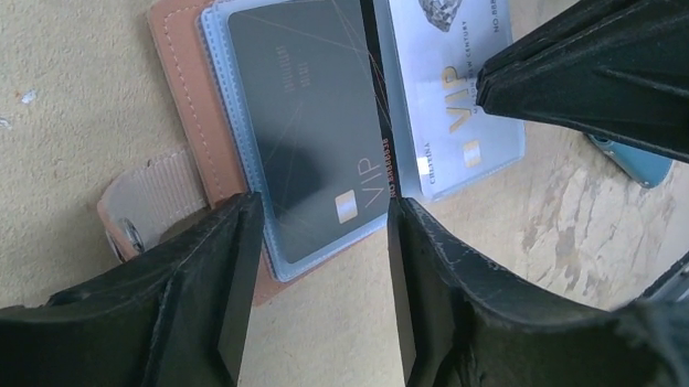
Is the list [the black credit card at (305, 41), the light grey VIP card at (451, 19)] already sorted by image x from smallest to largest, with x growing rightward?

yes

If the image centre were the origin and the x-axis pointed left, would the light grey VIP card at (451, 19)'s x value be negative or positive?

negative

